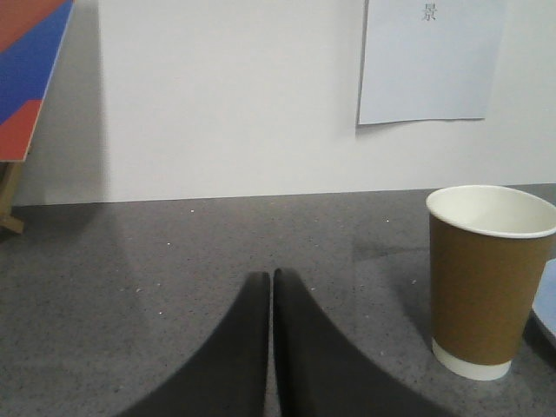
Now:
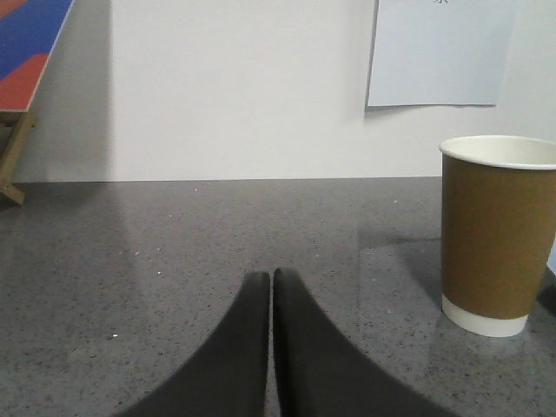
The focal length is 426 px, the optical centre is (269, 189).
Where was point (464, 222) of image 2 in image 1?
[451, 278]
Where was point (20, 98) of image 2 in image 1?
[17, 147]
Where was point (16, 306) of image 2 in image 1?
[26, 356]
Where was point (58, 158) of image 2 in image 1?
[54, 181]
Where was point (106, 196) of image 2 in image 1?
[103, 220]
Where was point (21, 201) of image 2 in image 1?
[20, 231]
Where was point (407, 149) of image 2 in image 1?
[398, 163]
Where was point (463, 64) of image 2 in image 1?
[452, 80]
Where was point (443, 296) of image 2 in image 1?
[433, 339]
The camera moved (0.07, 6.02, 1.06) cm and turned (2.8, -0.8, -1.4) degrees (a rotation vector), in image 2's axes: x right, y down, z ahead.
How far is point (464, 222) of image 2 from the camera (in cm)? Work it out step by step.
Same point in image 1: (451, 278)
Lens distortion: small
Without the rotation = (451, 278) rotated by (-2.8, 0.8, 1.4) degrees = (458, 305)
Shift in y = 305 - 222 = 83 px
Pixels from centre = 305 - 189 = 116 px
Depth = (focal length * move down - pixels from centre * move ahead) / shift = (426 * 6.02 - 116 * 1.06) / 83 = (2564.52 - 122.96) / 83 = 2441.56 / 83 = 29.4 cm
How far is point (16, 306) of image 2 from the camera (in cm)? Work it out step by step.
Same point in image 1: (26, 356)
Lens distortion: small
Without the rotation = (26, 356) rotated by (-2.8, 0.8, 1.4) degrees = (25, 373)
Shift in y = 373 - 306 = 67 px
Pixels from centre = 373 - 189 = 184 px
Depth = (focal length * move down - pixels from centre * move ahead) / shift = (426 * 6.02 - 184 * 1.06) / 67 = (2564.52 - 195.04) / 67 = 2369.48 / 67 = 35.4 cm
